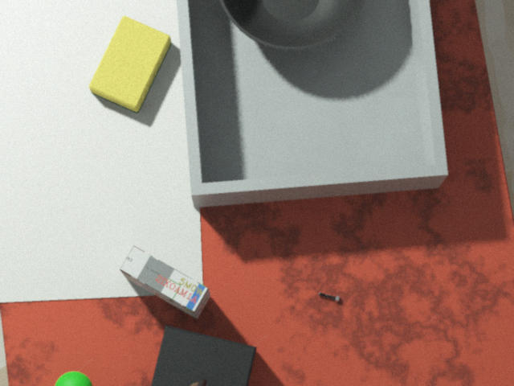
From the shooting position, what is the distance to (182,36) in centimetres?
144.9

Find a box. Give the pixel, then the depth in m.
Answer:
(165, 281), 1.404 m

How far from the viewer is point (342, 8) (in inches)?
59.35

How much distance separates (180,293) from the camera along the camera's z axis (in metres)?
1.402

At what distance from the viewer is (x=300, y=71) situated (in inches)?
59.73

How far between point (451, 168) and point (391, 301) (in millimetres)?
157

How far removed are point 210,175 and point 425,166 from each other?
23.0 centimetres

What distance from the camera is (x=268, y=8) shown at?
1.525 m

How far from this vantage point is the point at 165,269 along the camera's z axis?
1406 mm

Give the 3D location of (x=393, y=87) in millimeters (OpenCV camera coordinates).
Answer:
(147, -113, 1515)

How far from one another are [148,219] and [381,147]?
260mm

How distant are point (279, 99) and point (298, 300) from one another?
216mm

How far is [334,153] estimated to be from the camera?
1.502 meters

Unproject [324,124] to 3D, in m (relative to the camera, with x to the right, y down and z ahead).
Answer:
(0.072, -0.073, 1.507)

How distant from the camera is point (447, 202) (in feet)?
4.914
